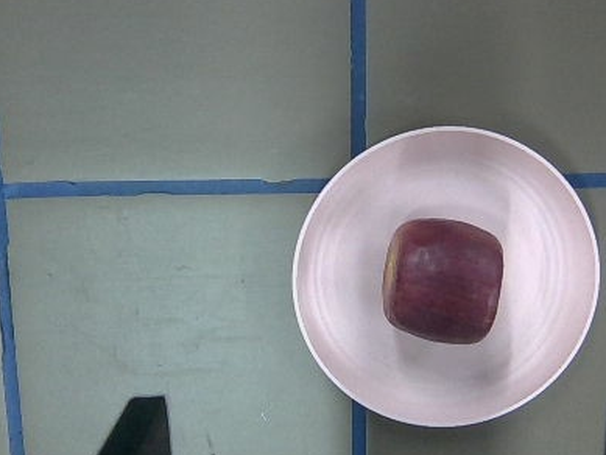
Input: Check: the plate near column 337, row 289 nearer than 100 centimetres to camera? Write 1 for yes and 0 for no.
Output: 1
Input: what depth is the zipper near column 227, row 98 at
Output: Not in this picture
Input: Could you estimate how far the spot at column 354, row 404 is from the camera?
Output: 50 centimetres
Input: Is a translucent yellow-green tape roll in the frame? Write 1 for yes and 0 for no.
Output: 0
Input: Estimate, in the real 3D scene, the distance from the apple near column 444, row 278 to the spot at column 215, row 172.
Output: 17 centimetres
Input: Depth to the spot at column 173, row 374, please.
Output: 51 centimetres
